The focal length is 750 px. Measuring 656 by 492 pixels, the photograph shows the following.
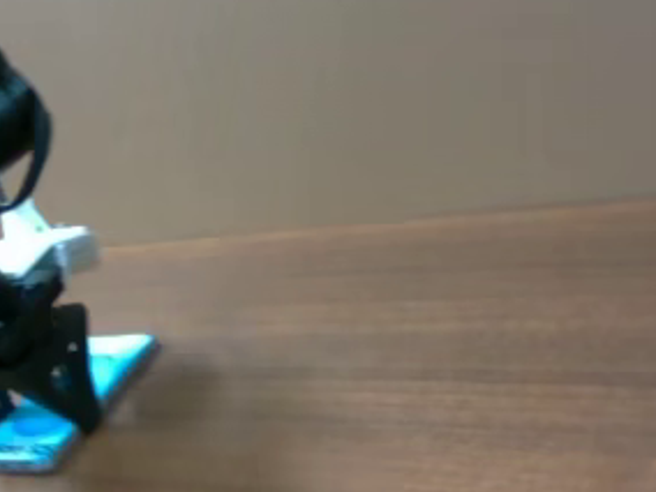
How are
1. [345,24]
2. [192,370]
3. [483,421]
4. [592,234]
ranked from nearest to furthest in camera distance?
1. [483,421]
2. [192,370]
3. [592,234]
4. [345,24]

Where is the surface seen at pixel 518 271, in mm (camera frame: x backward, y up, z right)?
(-531, -18, 129)

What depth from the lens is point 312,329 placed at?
52.1 centimetres

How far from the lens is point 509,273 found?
529mm

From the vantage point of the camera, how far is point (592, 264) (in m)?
0.519

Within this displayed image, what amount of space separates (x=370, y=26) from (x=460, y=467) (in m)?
0.354

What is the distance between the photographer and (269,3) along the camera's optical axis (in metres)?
0.602

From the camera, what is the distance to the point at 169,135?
26.86 inches

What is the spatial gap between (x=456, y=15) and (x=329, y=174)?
0.168 metres

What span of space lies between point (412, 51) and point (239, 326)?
24.8 cm

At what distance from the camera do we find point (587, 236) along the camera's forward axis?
1.819 ft

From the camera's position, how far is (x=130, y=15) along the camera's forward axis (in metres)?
0.639

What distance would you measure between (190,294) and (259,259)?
0.070 meters

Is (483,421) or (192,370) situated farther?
(192,370)

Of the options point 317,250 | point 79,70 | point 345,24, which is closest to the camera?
point 345,24

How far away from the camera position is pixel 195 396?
18.70 inches

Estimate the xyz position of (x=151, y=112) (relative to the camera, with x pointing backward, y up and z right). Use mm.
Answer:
(-676, 122, -163)

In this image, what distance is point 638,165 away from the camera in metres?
0.581

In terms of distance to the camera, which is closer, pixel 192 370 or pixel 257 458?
pixel 257 458

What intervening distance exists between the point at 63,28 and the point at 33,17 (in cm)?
3.3

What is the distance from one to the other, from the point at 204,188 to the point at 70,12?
19.7 cm

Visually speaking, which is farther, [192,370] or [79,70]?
[79,70]

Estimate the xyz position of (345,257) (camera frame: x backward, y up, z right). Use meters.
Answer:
(-0.611, -0.010, 0.012)
